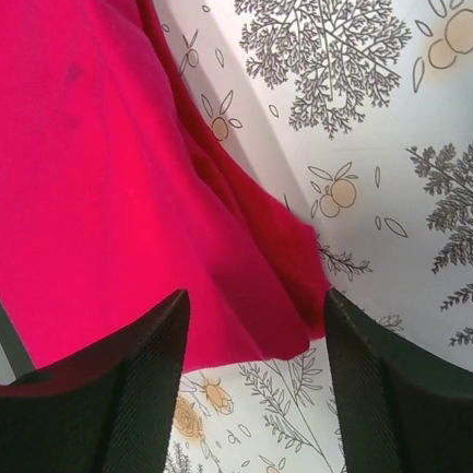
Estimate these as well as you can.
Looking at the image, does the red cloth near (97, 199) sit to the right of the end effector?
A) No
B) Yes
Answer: A
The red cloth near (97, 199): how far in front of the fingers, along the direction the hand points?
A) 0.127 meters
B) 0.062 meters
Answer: B
